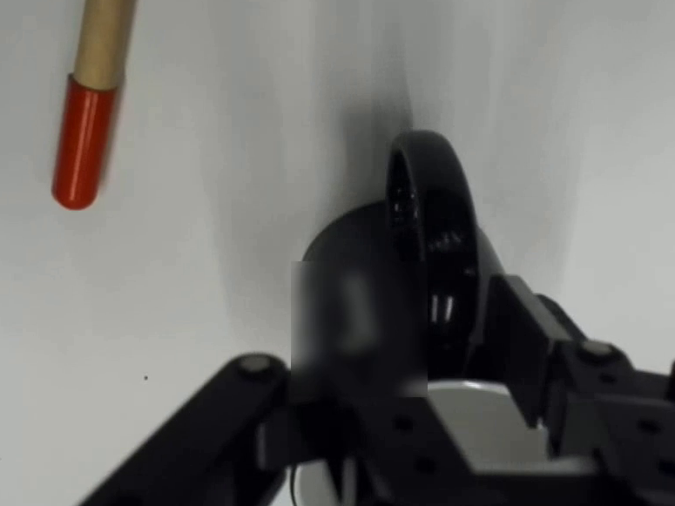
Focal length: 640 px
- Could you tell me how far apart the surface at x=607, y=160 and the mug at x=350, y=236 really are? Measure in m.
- 0.101 m.
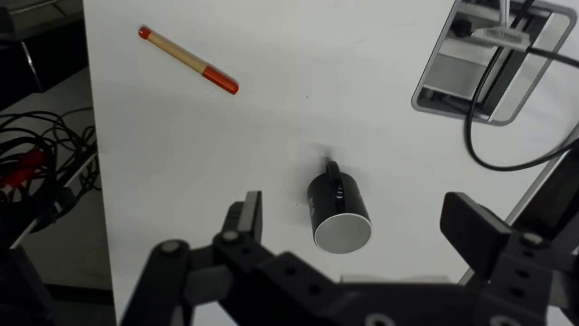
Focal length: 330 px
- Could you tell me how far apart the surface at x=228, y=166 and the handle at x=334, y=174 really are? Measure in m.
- 0.164 m.
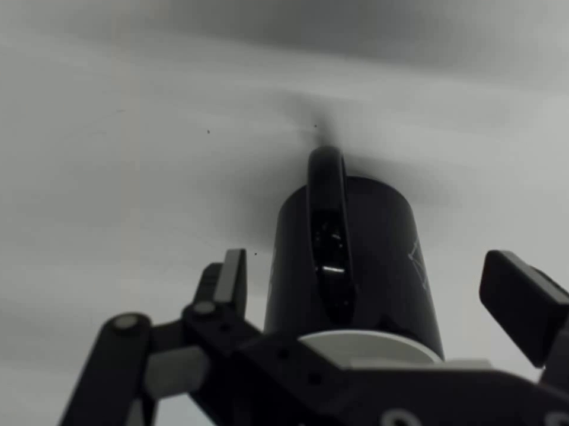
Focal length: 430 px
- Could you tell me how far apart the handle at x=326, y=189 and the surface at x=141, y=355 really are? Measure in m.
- 0.106 m.
